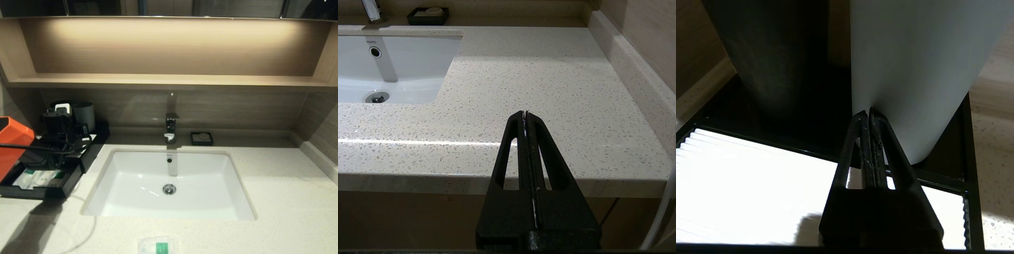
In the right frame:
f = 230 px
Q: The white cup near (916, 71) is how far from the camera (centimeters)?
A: Estimated at 10.6 centimeters.
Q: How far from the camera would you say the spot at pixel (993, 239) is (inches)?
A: Approximately 7.3 inches.
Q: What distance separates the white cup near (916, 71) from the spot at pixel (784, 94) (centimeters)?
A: About 8.7 centimeters, straight-line.
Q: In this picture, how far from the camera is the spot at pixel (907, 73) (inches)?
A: 4.3 inches, roughly.
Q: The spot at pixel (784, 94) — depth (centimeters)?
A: Estimated at 15.3 centimeters.
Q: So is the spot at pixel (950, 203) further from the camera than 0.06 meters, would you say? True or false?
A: True.
